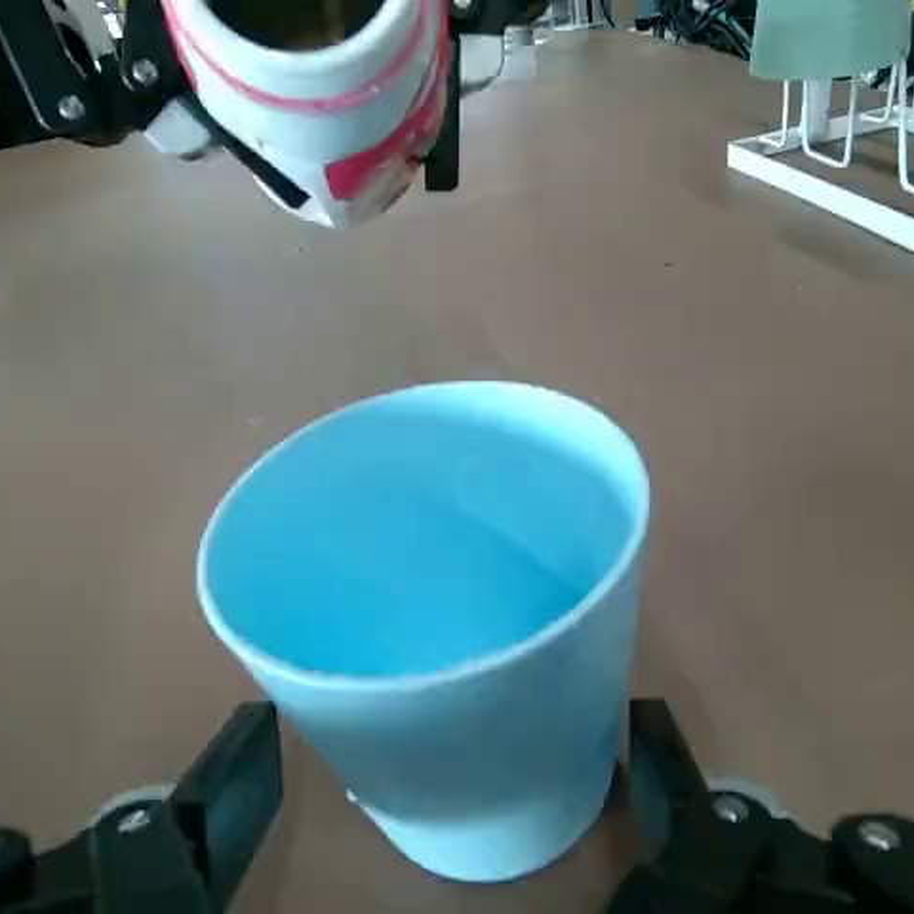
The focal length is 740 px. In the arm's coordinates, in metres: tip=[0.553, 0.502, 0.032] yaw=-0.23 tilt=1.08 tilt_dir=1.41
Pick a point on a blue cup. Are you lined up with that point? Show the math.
Blue cup: pixel (417, 570)
Going straight down, the gripper lands at: (479, 788)
Error right in the picture ≈ -0.007 m
Error up in the picture ≈ 0.028 m
Picture right, in the arm's axes = (cos(yaw), sin(yaw)) = (cos(-0.23), sin(-0.23)) = (0.974, -0.228)
Picture up, in the arm's axes = (-sin(yaw), cos(yaw)) = (0.228, 0.974)
Move = error right × picture right + error up × picture up = -0.007 × (0.974, -0.228) + 0.028 × (0.228, 0.974) = (0.000, 0.029) m
Goal = tip + move = (0.553, 0.502) + (0.000, 0.029) = (0.553, 0.531) m
Distance to move = √(0.000² + 0.029²) = 0.029 m
Lined up (within 0.02 m)? 0.029 ≥ 0.02, so no
